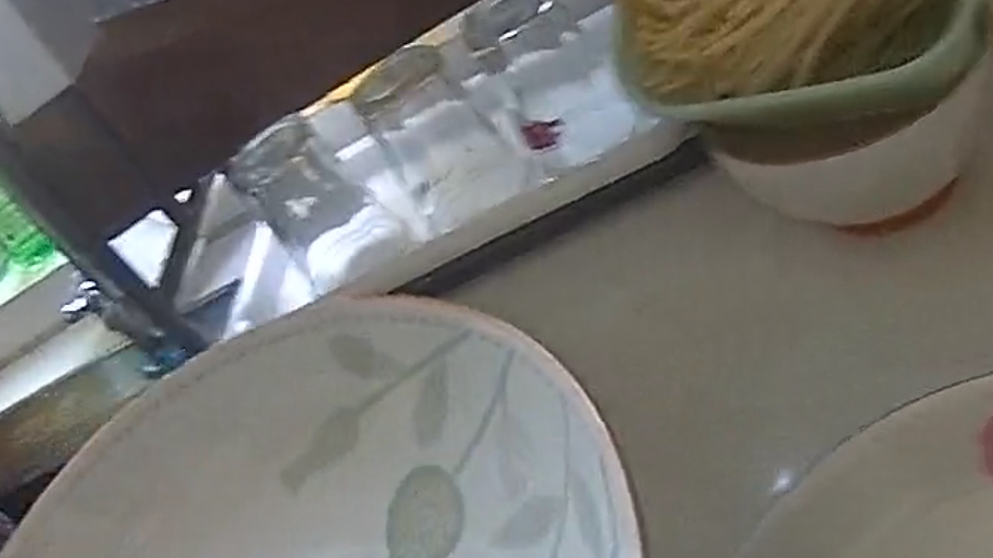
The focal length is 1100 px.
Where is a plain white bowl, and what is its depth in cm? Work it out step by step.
Position in the image: (872, 175)
Edge pixels: (747, 193), (975, 133)
Size in pixels = √((975 - 747)² + (193 - 133)²) = 236 px
Real size ≈ 8.4 cm
Distance = focal length × real size / size in pixels = 1100 × 8.4 / 236 = 39.2 cm
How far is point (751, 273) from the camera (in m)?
0.430
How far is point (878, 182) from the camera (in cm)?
35.9
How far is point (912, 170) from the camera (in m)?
0.357
